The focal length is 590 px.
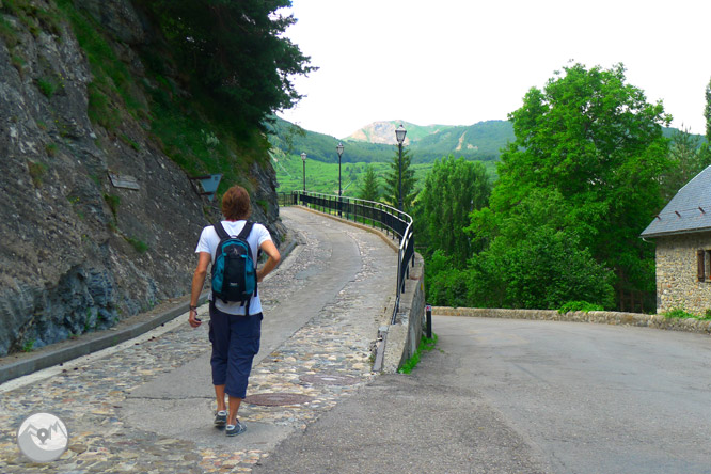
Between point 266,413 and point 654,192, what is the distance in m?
32.4

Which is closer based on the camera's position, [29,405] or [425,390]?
[29,405]

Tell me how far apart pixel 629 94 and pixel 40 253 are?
3202cm

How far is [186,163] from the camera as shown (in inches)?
592

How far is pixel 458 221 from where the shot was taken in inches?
2047

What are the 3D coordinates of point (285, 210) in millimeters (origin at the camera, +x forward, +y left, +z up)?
(38625, 4567, 1708)

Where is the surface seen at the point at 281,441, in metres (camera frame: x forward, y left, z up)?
(4.27, 0.54, -1.48)

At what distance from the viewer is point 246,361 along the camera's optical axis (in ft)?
14.7

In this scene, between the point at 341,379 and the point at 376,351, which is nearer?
the point at 341,379

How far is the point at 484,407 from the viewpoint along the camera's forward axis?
5.53 meters

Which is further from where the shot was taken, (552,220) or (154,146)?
(552,220)

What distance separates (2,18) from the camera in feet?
31.3

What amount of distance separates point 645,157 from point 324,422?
101 ft

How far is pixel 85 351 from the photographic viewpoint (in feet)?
25.0

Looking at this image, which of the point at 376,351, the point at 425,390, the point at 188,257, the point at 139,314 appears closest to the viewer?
the point at 425,390

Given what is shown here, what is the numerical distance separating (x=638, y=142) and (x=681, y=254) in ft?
35.5

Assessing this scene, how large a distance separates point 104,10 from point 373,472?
1550 cm

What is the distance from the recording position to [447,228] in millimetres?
52281

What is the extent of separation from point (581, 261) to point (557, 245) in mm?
1182

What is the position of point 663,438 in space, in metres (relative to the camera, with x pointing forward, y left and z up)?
(4.63, -2.41, -1.58)

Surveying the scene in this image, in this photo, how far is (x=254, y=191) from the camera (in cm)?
1867

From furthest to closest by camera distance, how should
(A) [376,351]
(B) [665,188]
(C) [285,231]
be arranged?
(B) [665,188] → (C) [285,231] → (A) [376,351]

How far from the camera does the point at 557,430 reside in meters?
4.76
